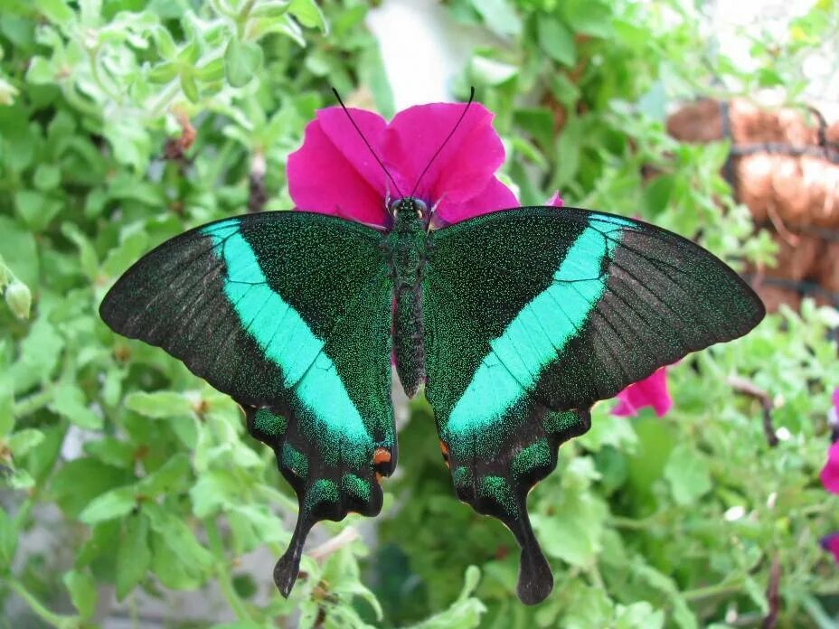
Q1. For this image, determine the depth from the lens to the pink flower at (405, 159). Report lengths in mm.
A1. Approximately 188 millimeters.

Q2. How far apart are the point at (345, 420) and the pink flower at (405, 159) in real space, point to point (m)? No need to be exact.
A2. The distance is about 0.04 meters.

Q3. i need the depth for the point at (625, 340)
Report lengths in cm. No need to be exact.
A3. Roughly 17 centimeters from the viewpoint.

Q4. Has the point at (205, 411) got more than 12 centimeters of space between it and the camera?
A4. yes

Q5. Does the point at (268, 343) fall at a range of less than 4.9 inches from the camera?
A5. no

